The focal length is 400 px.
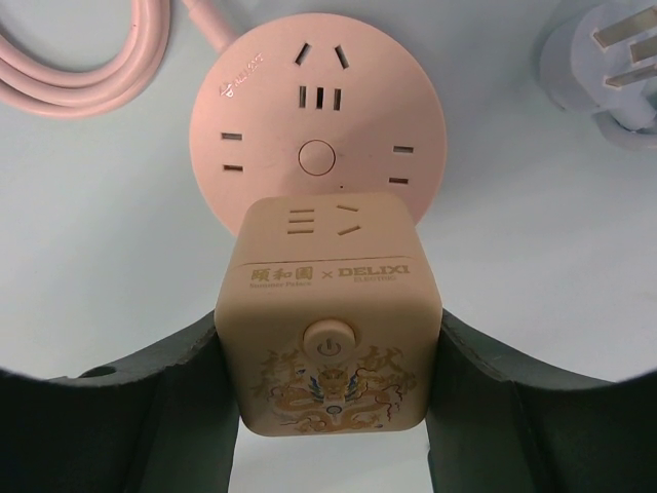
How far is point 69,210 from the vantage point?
0.652 feet

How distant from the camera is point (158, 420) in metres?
0.067

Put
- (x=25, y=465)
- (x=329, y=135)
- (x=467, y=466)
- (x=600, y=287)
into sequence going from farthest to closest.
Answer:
1. (x=600, y=287)
2. (x=329, y=135)
3. (x=467, y=466)
4. (x=25, y=465)

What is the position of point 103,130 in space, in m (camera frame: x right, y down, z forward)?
(-0.102, -0.053, 0.177)

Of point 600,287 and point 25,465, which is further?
point 600,287

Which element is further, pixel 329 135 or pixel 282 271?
pixel 329 135

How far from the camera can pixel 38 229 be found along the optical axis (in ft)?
0.675

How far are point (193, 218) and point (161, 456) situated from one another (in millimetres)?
146

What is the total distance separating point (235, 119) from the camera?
150 mm

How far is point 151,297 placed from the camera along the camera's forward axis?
226 mm

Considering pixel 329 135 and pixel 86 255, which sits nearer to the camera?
pixel 329 135

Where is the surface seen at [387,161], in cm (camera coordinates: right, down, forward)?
(2.1, -3.4, 15.5)

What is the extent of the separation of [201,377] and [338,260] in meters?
0.043

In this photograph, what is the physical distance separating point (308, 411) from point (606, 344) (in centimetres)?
20.4

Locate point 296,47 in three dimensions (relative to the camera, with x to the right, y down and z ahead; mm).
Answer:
(-13, -69, 136)

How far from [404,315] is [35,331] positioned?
25.2 cm

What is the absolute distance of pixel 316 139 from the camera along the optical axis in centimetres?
15.2

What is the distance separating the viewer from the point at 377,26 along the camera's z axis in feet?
0.495

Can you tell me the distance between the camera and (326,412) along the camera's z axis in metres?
0.111

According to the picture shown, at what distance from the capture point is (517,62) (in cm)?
15.5

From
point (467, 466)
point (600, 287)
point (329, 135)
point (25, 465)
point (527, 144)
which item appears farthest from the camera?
point (600, 287)

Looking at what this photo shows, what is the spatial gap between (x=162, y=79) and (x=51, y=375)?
22.0 centimetres
